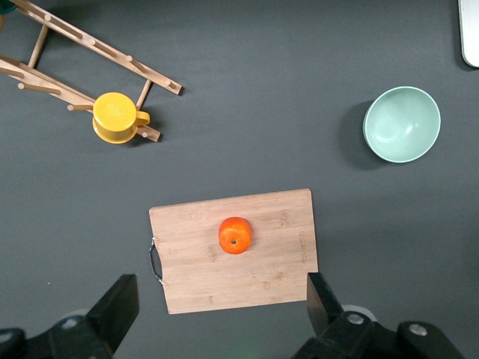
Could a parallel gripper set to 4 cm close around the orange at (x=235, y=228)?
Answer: no
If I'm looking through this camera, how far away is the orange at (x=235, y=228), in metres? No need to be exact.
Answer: 0.54
